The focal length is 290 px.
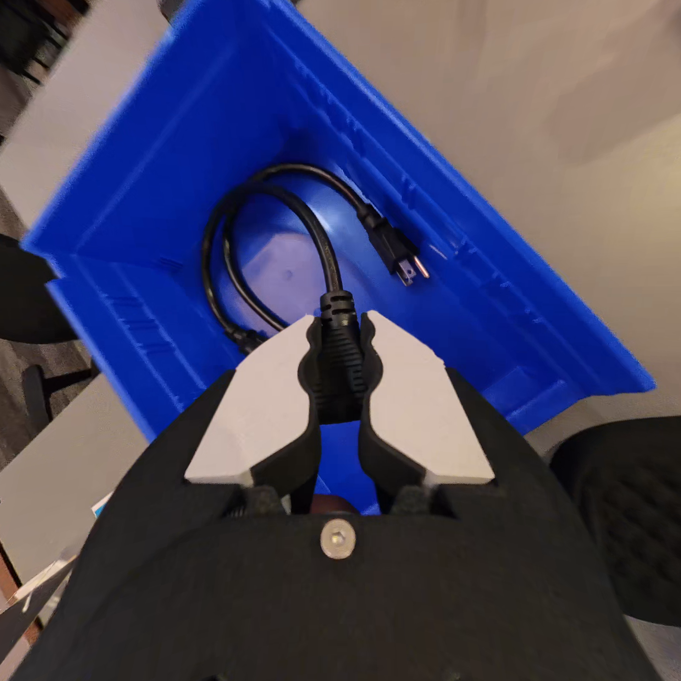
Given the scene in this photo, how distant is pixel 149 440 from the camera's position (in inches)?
6.58

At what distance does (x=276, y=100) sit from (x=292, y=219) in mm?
82

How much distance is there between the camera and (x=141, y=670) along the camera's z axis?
0.04 m

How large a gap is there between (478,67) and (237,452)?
11.61 inches

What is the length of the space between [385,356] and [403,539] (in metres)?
0.06

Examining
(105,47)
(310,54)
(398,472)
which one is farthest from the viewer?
(105,47)

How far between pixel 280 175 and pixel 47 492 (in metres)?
1.26

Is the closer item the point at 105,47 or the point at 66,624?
the point at 66,624

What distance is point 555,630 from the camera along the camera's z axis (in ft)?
0.13

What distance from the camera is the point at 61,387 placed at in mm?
1060

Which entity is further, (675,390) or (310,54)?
(675,390)

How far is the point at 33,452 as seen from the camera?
909 millimetres

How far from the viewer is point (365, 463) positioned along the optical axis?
0.07 metres

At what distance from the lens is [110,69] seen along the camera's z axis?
292 millimetres

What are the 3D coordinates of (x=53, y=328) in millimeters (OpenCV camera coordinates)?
(-940, -38, 937)

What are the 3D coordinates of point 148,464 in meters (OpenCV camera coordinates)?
(-0.043, 0.028, 0.064)

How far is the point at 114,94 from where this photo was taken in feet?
0.96
